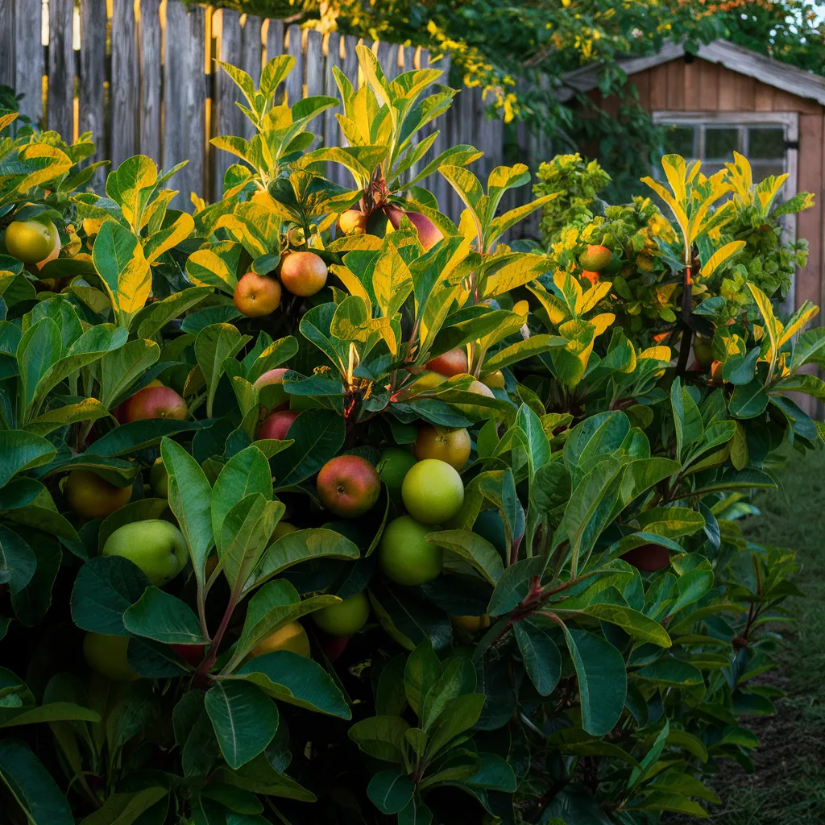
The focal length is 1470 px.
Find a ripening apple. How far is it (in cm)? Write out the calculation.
Pixel: (150, 549)
Endpoints: (111, 535), (186, 561)
Size in pixels = √((186 − 111)² + (561 − 535)²) = 79 px
True size ≈ 7.6 cm
Depth = focal length × true size ÷ size in pixels = 1470 × 7.6 ÷ 79 = 141.4 cm
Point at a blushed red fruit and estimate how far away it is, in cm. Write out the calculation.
Pixel: (155, 405)
Endpoints: (123, 408), (185, 403)
Size in pixels = √((185 − 123)² + (408 − 403)²) = 62 px
True size ≈ 6.7 cm
Depth = focal length × true size ÷ size in pixels = 1470 × 6.7 ÷ 62 = 158.9 cm
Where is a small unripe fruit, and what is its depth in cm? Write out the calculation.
Pixel: (409, 553)
Endpoints: (391, 520), (425, 582)
Size in pixels = √((425 − 391)² + (582 − 520)²) = 71 px
True size ≈ 7.0 cm
Depth = focal length × true size ÷ size in pixels = 1470 × 7.0 ÷ 71 = 144.9 cm
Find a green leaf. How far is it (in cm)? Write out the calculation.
Pixel: (190, 503)
Endpoints: (168, 438), (201, 583)
Size in pixels = √((201 − 168)² + (583 − 438)²) = 149 px
True size ≈ 13.8 cm
Depth = focal length × true size ÷ size in pixels = 1470 × 13.8 ÷ 149 = 136.1 cm
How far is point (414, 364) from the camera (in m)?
1.51
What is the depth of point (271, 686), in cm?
129.4
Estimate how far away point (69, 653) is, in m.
1.45
